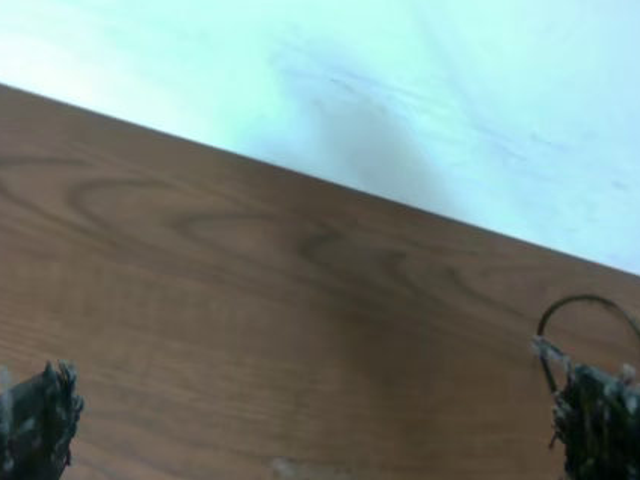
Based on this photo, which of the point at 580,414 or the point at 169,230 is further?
the point at 169,230

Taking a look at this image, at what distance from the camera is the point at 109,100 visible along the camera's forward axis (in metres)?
0.515

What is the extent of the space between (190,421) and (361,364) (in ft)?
0.550

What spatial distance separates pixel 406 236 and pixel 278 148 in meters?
0.175

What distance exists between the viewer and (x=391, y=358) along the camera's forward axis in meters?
0.489

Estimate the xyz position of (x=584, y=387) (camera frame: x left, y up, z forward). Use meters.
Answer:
(-0.047, -0.026, 0.088)

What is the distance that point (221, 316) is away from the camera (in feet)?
1.523

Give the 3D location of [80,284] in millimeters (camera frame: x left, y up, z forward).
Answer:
(221, -41, 443)

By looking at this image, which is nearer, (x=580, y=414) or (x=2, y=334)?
(x=580, y=414)

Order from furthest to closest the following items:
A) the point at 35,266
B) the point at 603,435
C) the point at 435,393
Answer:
the point at 435,393 > the point at 35,266 > the point at 603,435

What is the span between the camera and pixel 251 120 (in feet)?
1.663

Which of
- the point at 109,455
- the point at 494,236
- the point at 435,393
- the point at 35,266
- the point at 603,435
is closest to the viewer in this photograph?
the point at 603,435

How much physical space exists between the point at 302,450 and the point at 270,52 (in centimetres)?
35.1

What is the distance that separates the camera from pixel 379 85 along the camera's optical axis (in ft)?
1.451

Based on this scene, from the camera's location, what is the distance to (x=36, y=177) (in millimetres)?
480

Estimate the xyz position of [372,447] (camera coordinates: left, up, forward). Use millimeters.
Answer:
(-47, -188, 444)

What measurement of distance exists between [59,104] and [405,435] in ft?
1.630

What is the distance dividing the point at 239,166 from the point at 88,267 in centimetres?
19.3

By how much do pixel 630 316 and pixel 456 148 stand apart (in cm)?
31.4

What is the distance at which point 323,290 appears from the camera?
50.5 centimetres

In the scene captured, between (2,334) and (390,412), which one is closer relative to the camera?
(2,334)

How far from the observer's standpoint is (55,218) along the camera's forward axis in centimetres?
46.5

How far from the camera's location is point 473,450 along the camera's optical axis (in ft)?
1.533
